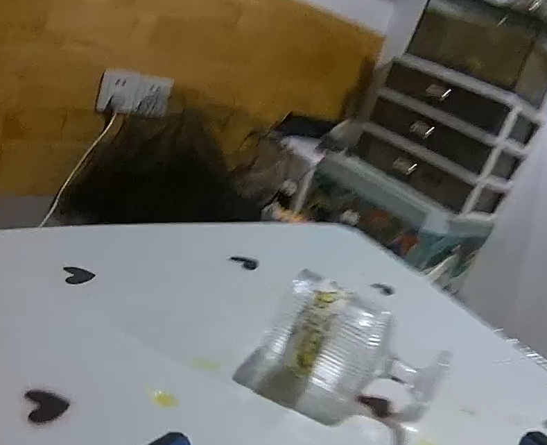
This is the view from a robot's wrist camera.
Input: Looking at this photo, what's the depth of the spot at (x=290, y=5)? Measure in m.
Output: Approximately 1.227 meters
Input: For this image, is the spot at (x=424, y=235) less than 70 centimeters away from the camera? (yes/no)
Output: No
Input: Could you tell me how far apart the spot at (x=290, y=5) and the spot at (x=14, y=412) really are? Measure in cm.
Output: Approximately 118.0 centimeters
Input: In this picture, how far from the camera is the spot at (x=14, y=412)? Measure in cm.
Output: Approximately 26.0 centimeters
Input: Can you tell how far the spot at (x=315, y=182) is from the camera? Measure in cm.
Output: Approximately 122.1 centimeters
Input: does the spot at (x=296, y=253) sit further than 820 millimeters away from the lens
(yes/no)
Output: No
